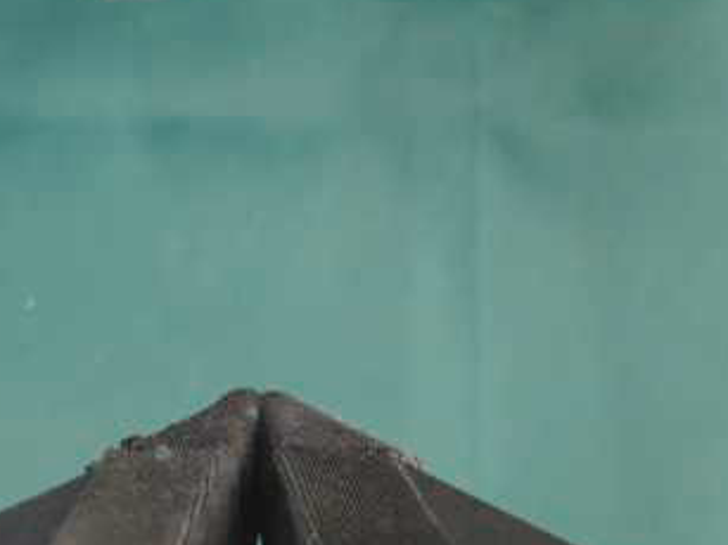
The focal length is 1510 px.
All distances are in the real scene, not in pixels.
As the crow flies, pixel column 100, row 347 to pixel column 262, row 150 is 8 centimeters.
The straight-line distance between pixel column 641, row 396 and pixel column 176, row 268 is 15 centimeters.
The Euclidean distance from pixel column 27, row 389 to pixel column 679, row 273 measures 21 centimeters.
